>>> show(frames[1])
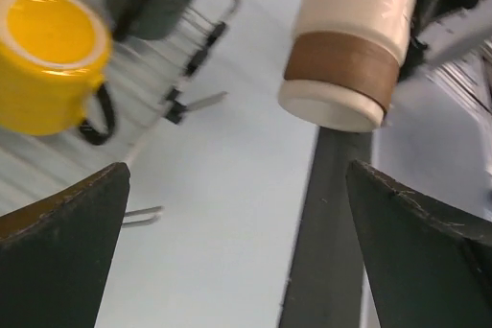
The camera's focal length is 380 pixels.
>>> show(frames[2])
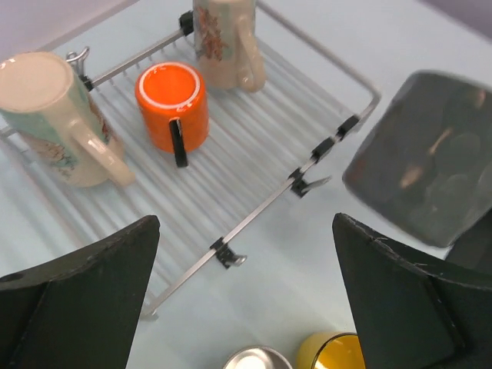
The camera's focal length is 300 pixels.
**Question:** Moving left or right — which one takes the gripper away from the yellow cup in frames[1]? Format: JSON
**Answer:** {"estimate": "right"}

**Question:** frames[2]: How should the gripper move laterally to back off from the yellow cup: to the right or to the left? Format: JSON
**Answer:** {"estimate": "left"}

